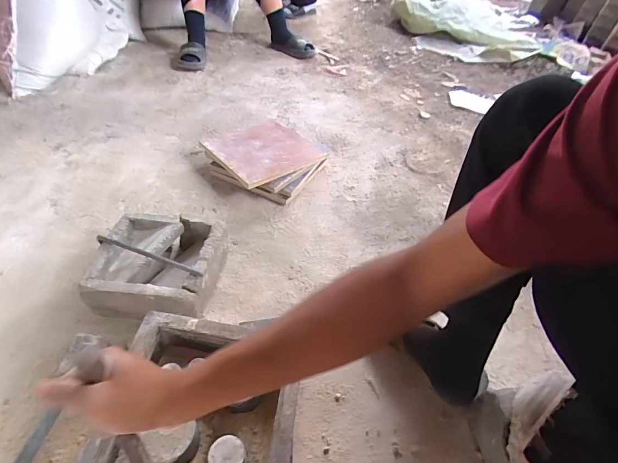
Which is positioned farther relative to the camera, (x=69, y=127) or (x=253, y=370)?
(x=69, y=127)

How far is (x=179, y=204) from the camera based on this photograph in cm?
85.7

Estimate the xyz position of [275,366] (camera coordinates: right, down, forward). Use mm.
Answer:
(-32, 128, 327)

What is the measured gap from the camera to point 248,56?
1.493 meters

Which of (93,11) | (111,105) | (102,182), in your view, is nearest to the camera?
(102,182)

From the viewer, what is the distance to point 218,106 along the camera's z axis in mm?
1180

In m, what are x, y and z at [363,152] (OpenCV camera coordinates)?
(0.173, -0.250, 1.114)

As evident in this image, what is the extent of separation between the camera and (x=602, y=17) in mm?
2065

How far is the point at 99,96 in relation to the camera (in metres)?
1.140

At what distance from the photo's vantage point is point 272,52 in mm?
1580

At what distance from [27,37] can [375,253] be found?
4.354ft

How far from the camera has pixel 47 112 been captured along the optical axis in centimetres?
104.3

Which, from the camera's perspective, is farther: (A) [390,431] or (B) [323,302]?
(A) [390,431]

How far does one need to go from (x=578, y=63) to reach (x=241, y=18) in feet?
5.865

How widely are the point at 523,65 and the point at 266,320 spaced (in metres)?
1.845

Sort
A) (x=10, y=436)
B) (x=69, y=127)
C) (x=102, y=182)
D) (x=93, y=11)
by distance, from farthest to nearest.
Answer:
(x=93, y=11), (x=69, y=127), (x=102, y=182), (x=10, y=436)

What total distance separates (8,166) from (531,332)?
1284mm

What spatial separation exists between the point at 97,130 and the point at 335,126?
0.725 m

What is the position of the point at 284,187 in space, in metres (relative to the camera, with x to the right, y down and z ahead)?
(-0.062, -0.112, 0.897)

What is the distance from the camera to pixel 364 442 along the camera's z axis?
0.561 m

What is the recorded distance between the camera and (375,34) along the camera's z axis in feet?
6.562

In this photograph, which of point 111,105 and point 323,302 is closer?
point 323,302

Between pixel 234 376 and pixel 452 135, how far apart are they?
3.861ft
